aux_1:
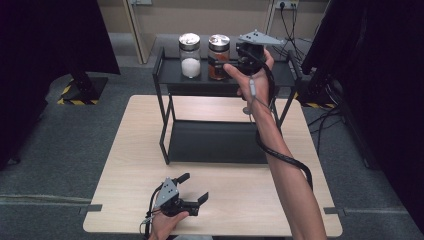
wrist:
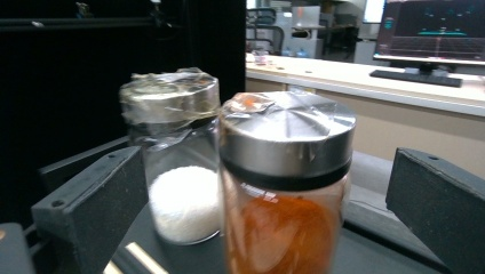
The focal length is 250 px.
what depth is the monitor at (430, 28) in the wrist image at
1.60 m
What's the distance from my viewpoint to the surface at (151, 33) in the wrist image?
1.29 m
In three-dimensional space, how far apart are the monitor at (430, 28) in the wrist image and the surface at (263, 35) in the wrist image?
1.45 m
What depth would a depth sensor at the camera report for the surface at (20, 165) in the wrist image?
1.04 m
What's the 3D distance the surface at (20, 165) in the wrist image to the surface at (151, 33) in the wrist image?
0.85 m
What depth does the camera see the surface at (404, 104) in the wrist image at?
1.27 m
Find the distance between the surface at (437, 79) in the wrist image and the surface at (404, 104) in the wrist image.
0.37 m
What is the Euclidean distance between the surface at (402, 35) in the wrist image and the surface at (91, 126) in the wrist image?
2.03 m
